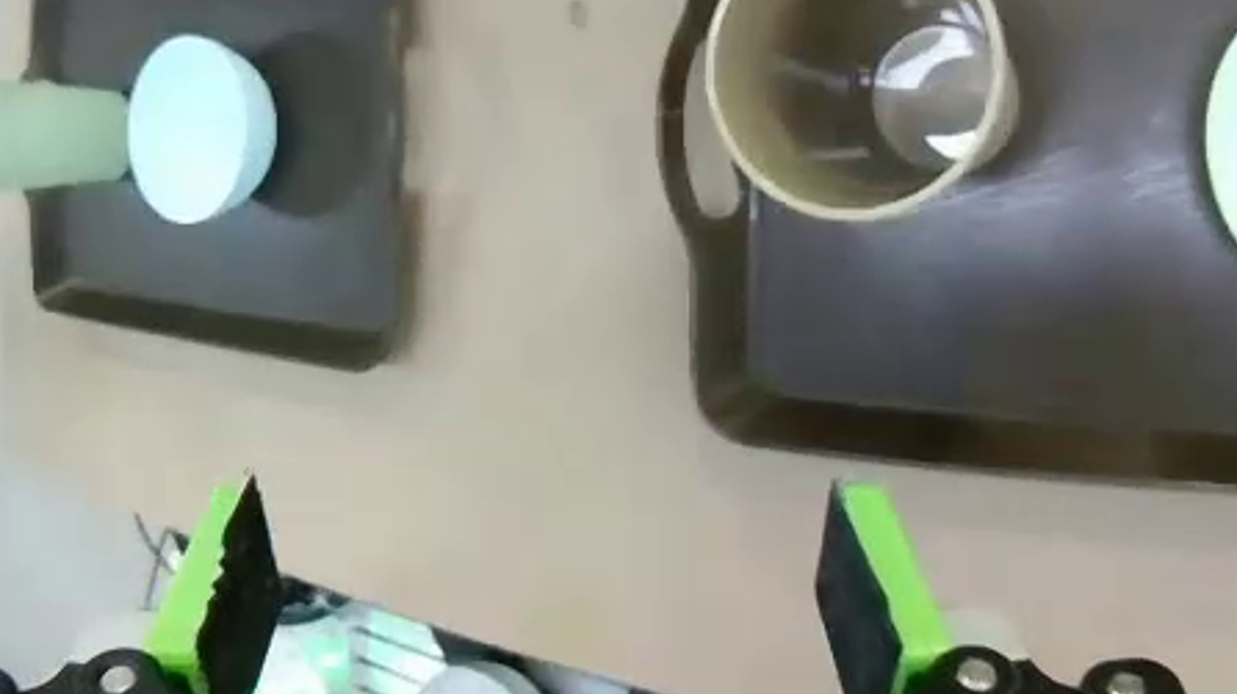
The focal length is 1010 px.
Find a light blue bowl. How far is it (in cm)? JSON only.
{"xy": [197, 106], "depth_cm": 57.6}
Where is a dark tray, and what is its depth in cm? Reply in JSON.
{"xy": [1064, 319], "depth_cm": 38.2}
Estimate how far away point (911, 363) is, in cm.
41.9
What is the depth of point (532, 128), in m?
0.521
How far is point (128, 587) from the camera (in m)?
2.207
